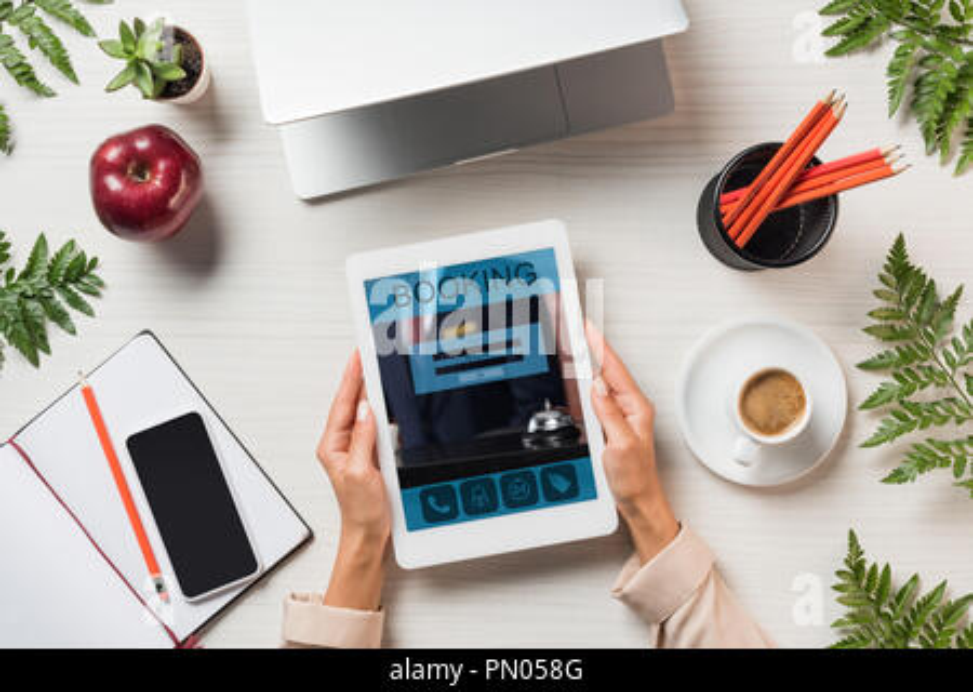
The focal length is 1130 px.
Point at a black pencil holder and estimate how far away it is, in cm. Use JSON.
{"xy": [775, 230], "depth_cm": 84.3}
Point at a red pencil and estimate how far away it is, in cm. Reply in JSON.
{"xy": [124, 489], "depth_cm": 87.5}
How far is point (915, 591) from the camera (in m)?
0.87
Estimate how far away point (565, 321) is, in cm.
86.3
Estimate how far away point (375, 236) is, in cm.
88.7
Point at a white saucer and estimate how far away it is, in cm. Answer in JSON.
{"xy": [731, 370], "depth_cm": 87.3}
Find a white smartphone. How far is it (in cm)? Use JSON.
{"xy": [193, 507], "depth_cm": 87.5}
